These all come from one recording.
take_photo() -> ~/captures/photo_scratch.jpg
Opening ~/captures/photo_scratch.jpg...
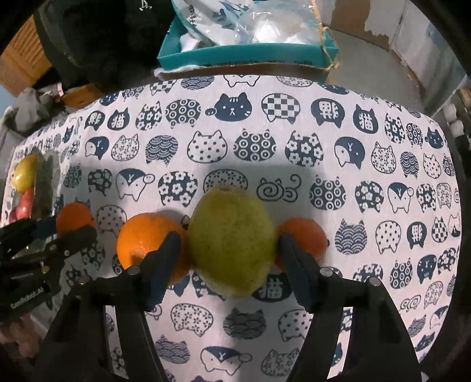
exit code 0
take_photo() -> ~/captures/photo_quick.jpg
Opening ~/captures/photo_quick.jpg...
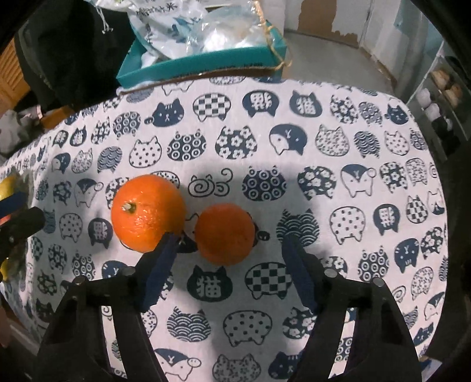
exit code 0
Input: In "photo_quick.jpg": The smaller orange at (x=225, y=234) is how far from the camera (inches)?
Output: 4.6
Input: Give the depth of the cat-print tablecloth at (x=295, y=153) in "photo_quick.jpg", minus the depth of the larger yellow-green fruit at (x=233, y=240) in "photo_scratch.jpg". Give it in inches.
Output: 2.9
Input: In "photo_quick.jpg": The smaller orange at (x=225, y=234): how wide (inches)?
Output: 1.7
